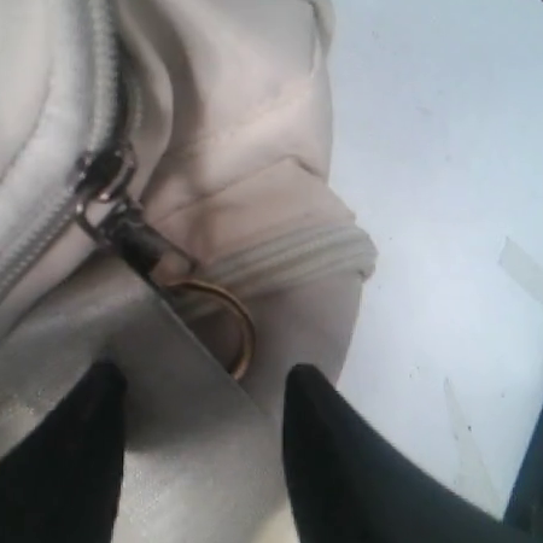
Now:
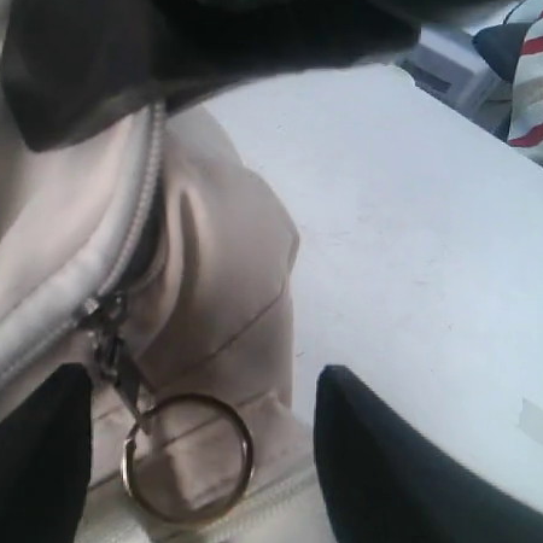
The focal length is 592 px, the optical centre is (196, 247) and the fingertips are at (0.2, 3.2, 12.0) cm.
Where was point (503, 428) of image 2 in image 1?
[485, 262]
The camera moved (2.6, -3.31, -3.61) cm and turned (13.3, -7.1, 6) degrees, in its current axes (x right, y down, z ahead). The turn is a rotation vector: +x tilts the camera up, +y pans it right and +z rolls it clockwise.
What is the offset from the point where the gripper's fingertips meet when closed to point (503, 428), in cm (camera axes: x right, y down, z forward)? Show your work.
In image 1: (485, 262)
Lens distortion: small
Without the rotation = (485, 262) rotated by (-13.3, 7.1, -6) degrees = (600, 371)
Shift in x = 600 - 503 = 97 px
Pixels from centre = 600 - 196 = 404 px
Depth = (focal length * move right - pixels from centre * move ahead) / shift = (592 * 2.6 - 404 * (-3.61)) / 97 = (1539.2 - (-1458.44)) / 97 = 2997.64 / 97 = 30.9 cm
Right of the camera: about 15.8 cm
Down from the camera: about 9.3 cm
From the fingertips = (right, down, depth) - fingertips = (15.8, 9.3, 30.9) - (0.2, 3.2, 12.0) = (15.6, 6.1, 18.9) cm
Is that point where the fingertips would close? no
